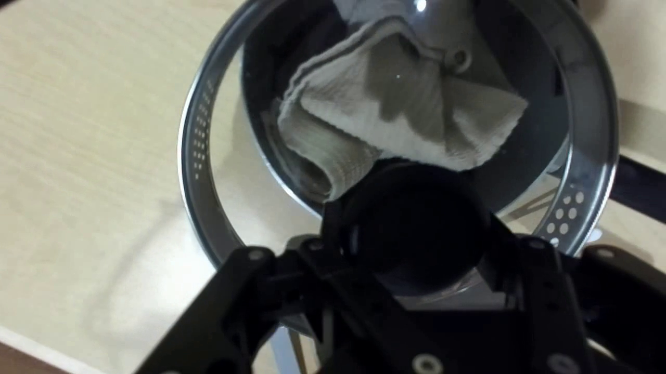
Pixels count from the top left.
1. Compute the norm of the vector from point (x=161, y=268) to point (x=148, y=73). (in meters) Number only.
0.166
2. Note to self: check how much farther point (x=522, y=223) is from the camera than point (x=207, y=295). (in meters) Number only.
0.239
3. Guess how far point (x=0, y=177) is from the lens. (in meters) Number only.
0.317
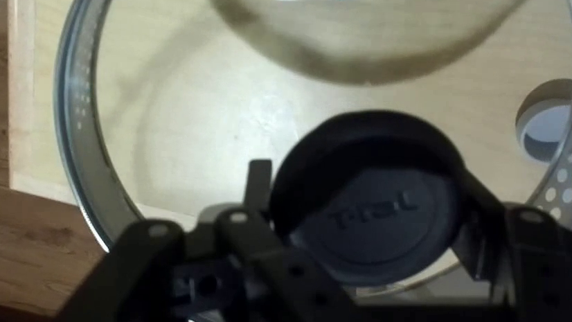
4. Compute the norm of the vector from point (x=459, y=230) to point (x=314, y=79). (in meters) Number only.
0.195
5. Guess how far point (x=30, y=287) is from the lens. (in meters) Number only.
1.525
